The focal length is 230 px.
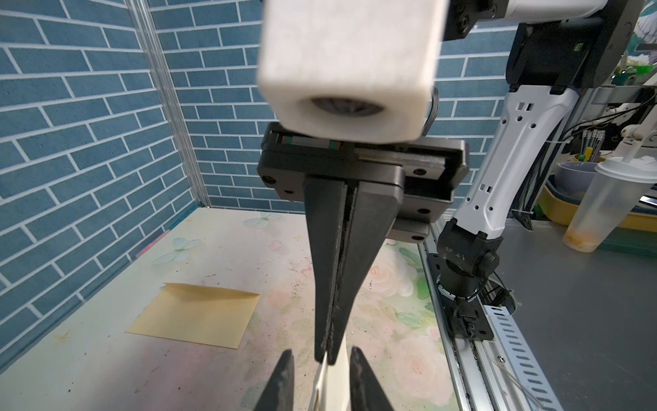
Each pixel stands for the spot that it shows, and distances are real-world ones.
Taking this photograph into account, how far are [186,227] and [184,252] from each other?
0.126 m

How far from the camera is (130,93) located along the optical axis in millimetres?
580

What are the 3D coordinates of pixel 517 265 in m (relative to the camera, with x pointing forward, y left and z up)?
(0.525, -0.453, -0.086)

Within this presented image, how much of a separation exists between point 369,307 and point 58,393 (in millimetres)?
517

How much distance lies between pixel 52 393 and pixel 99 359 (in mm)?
61

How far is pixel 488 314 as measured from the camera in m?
0.429

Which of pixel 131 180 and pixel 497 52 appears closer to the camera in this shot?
pixel 497 52

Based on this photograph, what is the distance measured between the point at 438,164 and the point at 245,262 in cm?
53.2

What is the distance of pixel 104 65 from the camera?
0.522 metres

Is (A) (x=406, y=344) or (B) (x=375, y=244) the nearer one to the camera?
(B) (x=375, y=244)

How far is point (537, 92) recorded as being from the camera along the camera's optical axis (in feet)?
0.941

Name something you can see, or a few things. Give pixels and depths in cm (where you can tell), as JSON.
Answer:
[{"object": "envelope", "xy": [195, 317], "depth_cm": 44.9}, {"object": "plastic cup", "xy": [604, 203]}]

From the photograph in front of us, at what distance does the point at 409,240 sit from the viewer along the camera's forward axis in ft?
0.511

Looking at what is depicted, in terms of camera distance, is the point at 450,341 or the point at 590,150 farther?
the point at 590,150

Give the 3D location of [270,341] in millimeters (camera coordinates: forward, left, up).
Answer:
(404, 86, -191)

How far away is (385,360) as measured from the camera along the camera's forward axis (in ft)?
1.219

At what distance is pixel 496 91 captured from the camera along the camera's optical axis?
0.540 m

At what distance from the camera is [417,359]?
372 millimetres
